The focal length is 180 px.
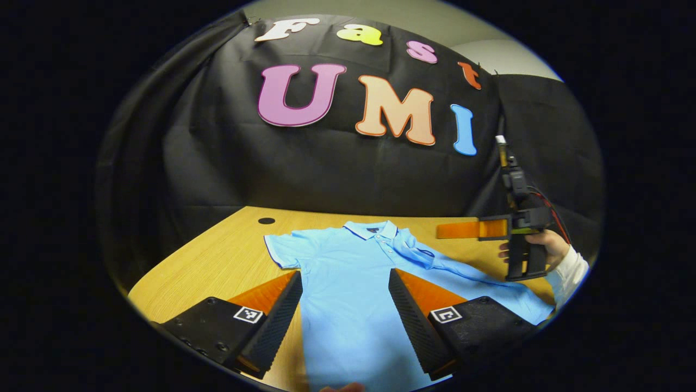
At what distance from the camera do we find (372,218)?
62.7cm

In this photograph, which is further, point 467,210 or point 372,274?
point 467,210

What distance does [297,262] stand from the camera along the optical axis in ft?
0.97

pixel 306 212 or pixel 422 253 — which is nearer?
pixel 422 253

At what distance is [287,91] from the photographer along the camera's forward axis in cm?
47.9

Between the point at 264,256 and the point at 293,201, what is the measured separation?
1.080 feet

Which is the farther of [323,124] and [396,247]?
[323,124]

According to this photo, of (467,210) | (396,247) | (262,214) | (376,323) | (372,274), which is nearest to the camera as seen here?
(376,323)

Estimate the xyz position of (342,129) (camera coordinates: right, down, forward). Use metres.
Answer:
(-0.016, -0.279, 0.554)

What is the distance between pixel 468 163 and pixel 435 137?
0.23 metres

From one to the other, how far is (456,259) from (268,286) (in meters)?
0.42

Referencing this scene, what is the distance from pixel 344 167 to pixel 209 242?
1.596 ft

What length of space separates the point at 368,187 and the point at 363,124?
25.9cm

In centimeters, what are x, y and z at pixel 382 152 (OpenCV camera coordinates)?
(12.5, -19.7, 59.2)

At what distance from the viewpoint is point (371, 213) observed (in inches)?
25.55

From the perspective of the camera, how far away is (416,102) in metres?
0.55

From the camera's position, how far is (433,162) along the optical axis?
2.047ft

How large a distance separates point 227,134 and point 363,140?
0.51m

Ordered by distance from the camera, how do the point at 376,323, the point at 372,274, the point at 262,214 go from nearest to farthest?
the point at 376,323 < the point at 372,274 < the point at 262,214

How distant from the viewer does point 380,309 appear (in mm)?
194

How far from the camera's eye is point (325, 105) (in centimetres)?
51.5

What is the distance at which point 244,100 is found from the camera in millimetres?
456

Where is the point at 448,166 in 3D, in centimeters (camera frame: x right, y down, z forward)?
(42.9, -16.5, 63.5)
